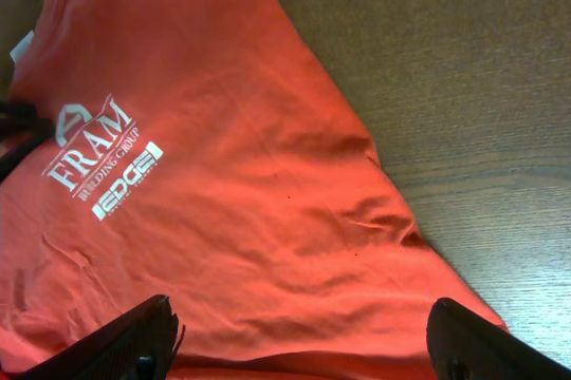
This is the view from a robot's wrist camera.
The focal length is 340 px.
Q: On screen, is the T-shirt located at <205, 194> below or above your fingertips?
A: The T-shirt located at <205, 194> appears above the fingertips in the 2D image.
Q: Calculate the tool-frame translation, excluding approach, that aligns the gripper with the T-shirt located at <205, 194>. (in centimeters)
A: It's 8.1 cm to the left and 5.4 cm down in the gripper's frame.
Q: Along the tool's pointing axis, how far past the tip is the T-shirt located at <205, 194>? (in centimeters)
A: 18.9 cm ahead.
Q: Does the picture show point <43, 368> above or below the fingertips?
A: In the picture, point <43, 368> is below the fingertips.
